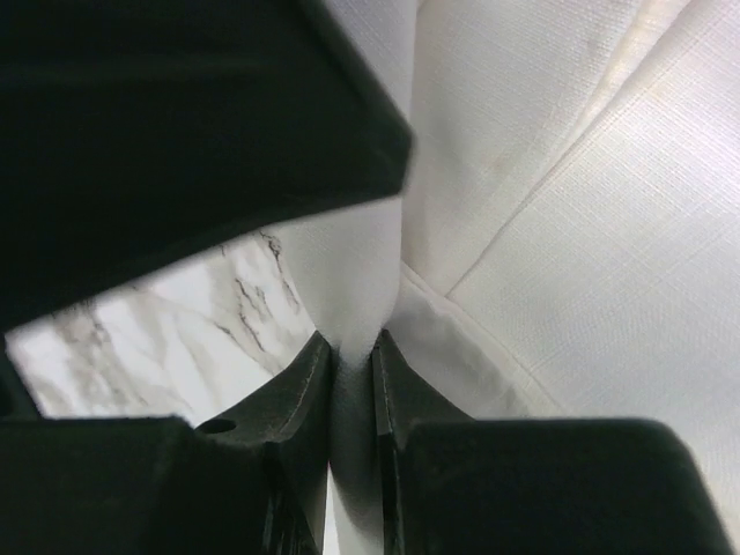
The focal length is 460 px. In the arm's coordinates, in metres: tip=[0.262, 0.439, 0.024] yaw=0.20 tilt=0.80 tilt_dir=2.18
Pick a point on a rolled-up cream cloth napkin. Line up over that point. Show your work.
Rolled-up cream cloth napkin: pixel (550, 274)
Going straight down, the gripper lands at: (365, 332)
Error right in the picture ~ 0.060 m
Error up in the picture ~ 0.024 m
Picture right, in the arm's axes = (cos(yaw), sin(yaw)) = (cos(0.20), sin(0.20)) = (0.980, 0.199)
Picture up, in the arm's axes = (-sin(yaw), cos(yaw)) = (-0.199, 0.980)
Move = error right * picture right + error up * picture up = 0.060 * (0.980, 0.199) + 0.024 * (-0.199, 0.980) = (0.054, 0.035) m
Goal = tip + move = (0.262, 0.439) + (0.054, 0.035) = (0.316, 0.474) m
Distance to move = sqrt(0.054**2 + 0.035**2) = 0.064 m
Lined up before moving (within 0.02 m)? 0.064 >= 0.02, so no
